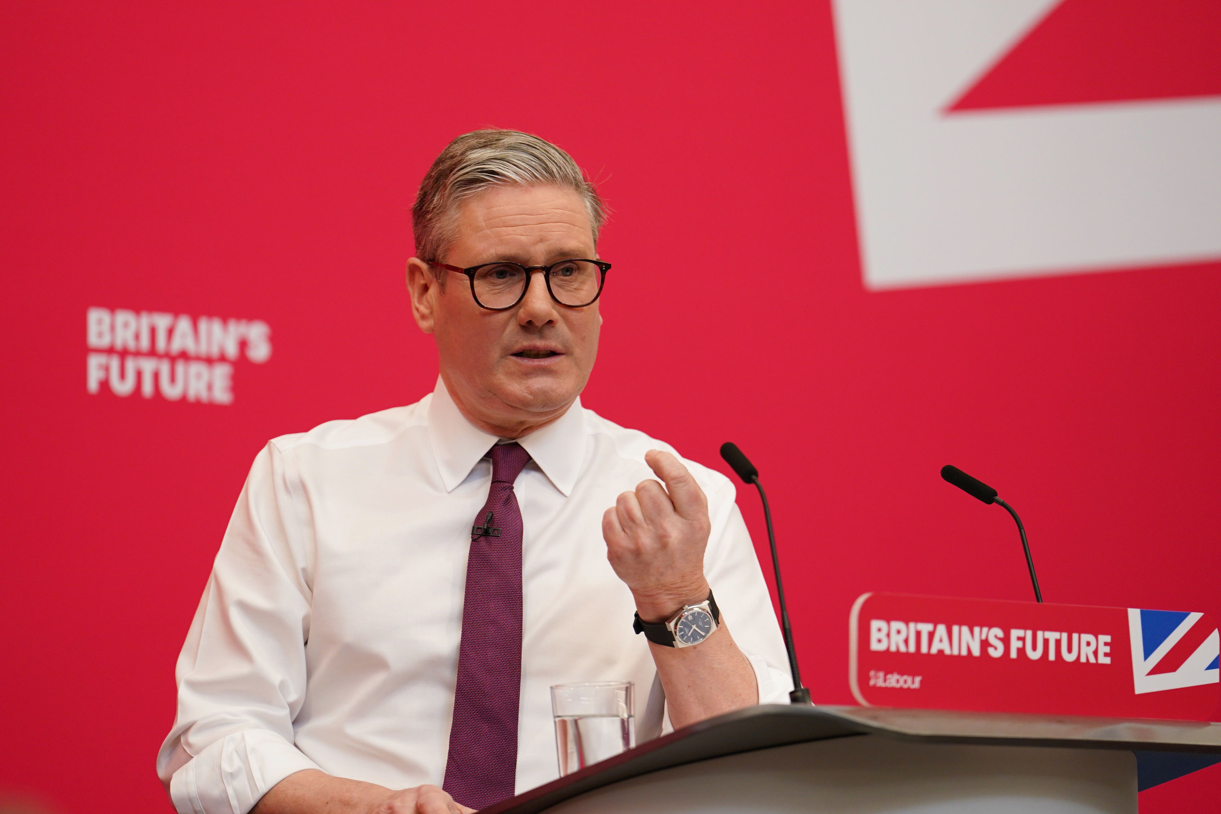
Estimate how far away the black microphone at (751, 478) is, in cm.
343.2
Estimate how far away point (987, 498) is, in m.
3.570
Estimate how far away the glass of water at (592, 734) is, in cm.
343.5
